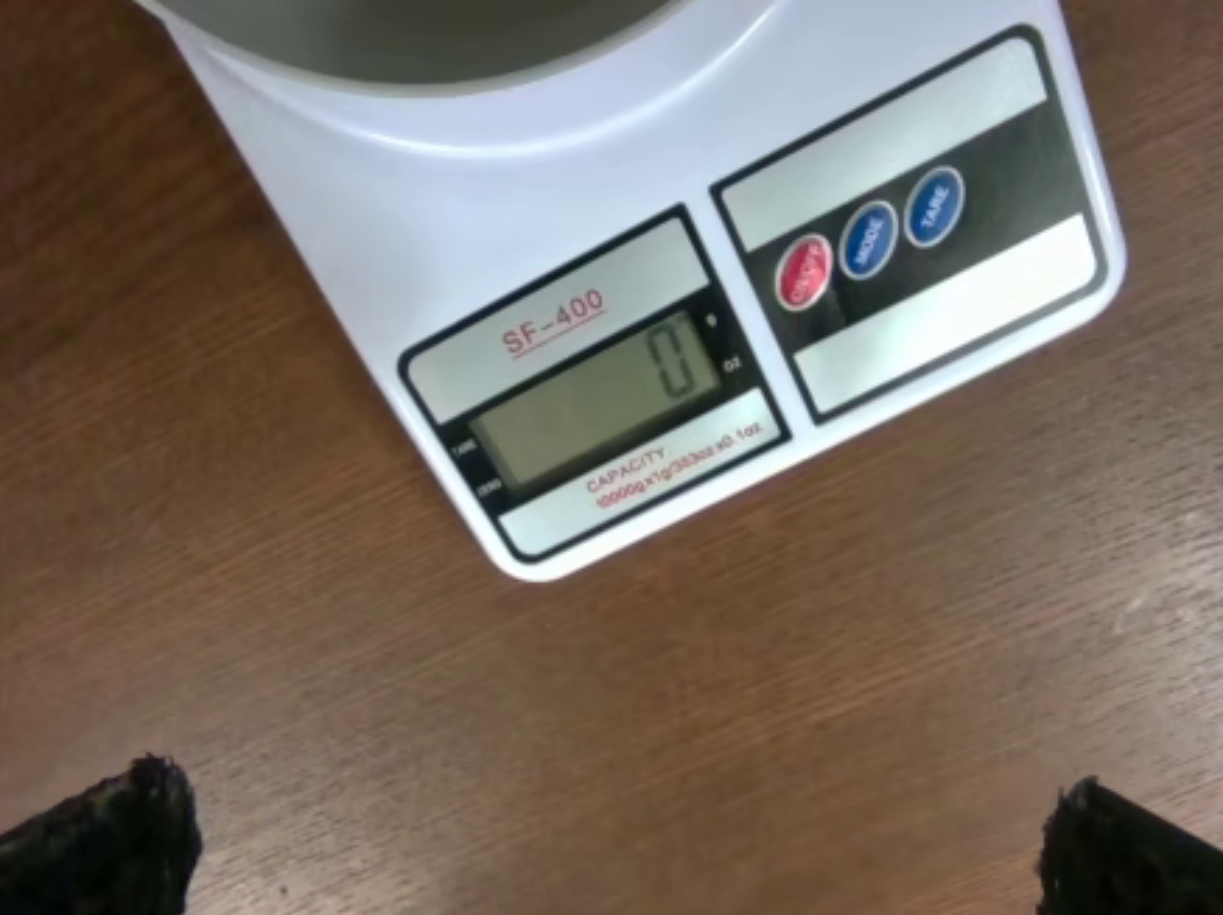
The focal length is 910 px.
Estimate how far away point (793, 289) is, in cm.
18.9
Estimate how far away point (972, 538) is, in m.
0.223
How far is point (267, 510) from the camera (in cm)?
22.3
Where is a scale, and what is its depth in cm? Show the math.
Location: (687, 225)
Edges: (323, 289), (1115, 289)
Apparent size = 1115 - 323 = 792 px
Real size ~ 16.5 cm
Depth = focal length * real size / apparent size = 910 * 16.5 / 792 = 19.0 cm
